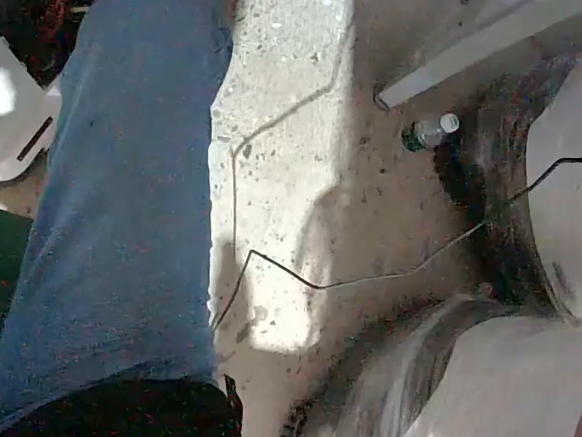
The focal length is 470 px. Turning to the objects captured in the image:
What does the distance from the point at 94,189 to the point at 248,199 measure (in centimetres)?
52.3

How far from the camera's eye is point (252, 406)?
2.777ft

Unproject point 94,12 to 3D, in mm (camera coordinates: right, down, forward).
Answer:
(-182, -220, 411)

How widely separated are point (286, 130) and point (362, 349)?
445 mm

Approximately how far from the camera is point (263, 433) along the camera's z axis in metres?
0.83

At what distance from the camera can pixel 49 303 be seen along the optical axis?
1.127ft

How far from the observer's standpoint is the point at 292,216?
90.4cm

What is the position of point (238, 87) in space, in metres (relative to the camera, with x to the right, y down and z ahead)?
(-0.093, -0.264, 0.906)

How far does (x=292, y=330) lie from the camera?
0.89 meters

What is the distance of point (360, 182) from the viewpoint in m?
0.96

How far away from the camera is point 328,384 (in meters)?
0.84

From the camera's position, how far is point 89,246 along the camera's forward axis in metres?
0.36

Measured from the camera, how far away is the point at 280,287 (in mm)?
885

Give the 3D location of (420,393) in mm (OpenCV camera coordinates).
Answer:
(204, 246, 641)
